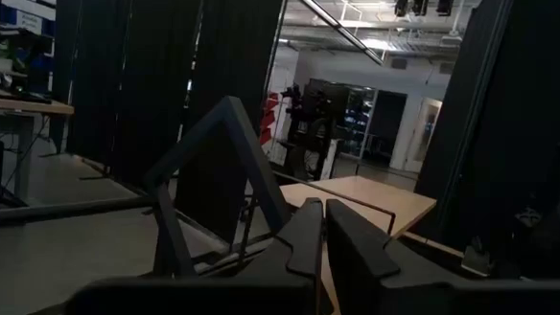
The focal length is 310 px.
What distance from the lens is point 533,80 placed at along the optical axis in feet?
3.209

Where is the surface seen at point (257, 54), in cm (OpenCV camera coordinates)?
(-13.2, -61.4, 184.8)

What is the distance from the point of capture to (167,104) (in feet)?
7.749

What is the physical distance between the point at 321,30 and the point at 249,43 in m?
2.619

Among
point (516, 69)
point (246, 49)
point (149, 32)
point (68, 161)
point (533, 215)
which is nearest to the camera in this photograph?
point (533, 215)

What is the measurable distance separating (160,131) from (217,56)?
0.786m

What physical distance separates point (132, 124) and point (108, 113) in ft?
1.226

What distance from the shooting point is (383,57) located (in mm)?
3947

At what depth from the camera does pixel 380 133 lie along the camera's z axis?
3.953 m

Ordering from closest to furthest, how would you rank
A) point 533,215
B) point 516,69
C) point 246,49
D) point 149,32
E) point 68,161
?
1. point 533,215
2. point 516,69
3. point 246,49
4. point 149,32
5. point 68,161

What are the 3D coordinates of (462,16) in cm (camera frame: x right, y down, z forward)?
(198.9, -153.5, 327.4)

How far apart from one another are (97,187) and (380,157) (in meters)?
3.133

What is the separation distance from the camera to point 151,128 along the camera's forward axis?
248.8 centimetres

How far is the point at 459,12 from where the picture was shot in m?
3.280

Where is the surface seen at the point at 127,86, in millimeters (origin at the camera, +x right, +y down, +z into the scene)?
(-1275, -592, 2633)

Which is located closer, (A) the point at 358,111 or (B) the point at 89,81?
(B) the point at 89,81

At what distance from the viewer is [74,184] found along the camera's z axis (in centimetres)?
269.6

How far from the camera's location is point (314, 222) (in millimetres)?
83

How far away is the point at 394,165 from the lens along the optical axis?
389.1 cm

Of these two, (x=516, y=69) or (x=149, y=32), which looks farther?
(x=149, y=32)

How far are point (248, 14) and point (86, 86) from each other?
78.54 inches

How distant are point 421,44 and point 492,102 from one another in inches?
122.90

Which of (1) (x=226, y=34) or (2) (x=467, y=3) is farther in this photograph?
(2) (x=467, y=3)
